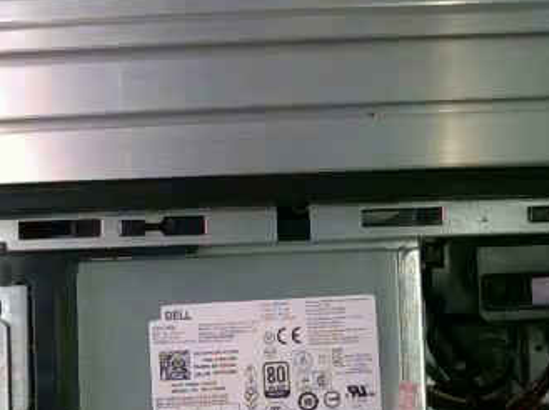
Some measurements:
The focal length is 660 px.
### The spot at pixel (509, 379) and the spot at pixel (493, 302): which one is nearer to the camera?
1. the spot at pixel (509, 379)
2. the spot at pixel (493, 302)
2.

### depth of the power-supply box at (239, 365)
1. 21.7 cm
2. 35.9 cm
1.

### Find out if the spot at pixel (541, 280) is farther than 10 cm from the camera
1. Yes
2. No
1.

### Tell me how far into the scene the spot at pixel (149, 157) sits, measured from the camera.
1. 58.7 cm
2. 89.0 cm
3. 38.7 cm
3.

